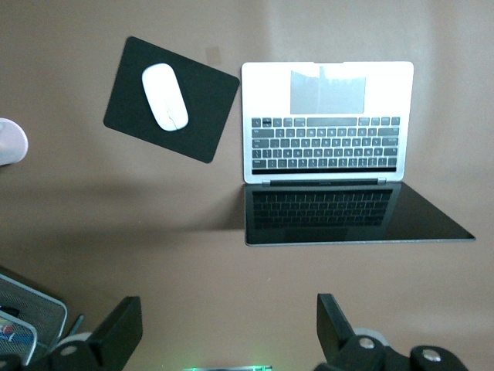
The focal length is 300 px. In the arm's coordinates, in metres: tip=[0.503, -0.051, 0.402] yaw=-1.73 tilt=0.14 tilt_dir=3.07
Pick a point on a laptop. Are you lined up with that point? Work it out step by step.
Laptop: pixel (325, 124)
Where the gripper would land: (241, 174)
Error right in the picture ~ 0.155 m
Error up in the picture ~ 0.089 m
Picture right, in the arm's axes = (cos(yaw), sin(yaw)) = (cos(-1.73), sin(-1.73)) = (-0.159, -0.987)
Picture up, in the arm's axes = (-sin(yaw), cos(yaw)) = (0.987, -0.159)
Move = error right * picture right + error up * picture up = 0.155 * (-0.159, -0.987) + 0.089 * (0.987, -0.159) = (0.063, -0.167) m
New position = tip + move = (0.503, -0.051) + (0.063, -0.167) = (0.566, -0.218) m
Length of the move = sqrt(0.063**2 + (-0.167)**2) = 0.178 m
Lined up (within 0.02 m)? 0.178 >= 0.02, so no
